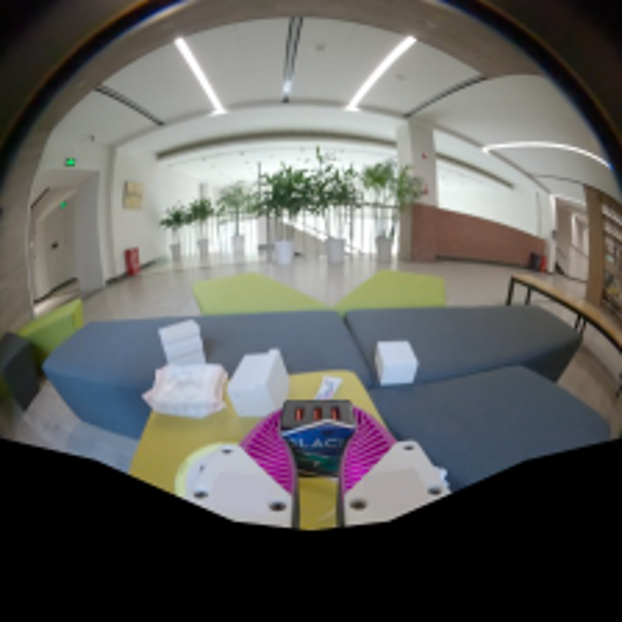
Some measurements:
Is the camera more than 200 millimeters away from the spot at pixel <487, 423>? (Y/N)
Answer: Y
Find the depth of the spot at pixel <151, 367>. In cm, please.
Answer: 55.6 centimeters
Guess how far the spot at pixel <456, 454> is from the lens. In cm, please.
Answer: 29.8 centimeters
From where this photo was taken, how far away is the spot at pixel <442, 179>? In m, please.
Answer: 5.999 meters
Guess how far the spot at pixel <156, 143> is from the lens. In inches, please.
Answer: 145.6 inches
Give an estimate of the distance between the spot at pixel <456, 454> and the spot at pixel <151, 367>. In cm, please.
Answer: 74.5 centimeters
